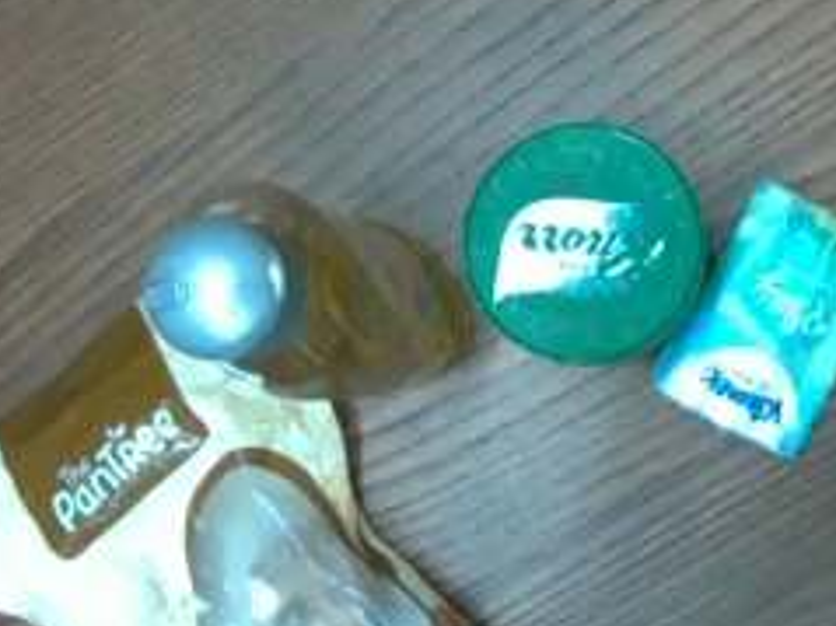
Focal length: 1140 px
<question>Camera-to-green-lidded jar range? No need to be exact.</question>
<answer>12 inches</answer>
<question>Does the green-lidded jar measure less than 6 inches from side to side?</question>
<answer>Yes</answer>
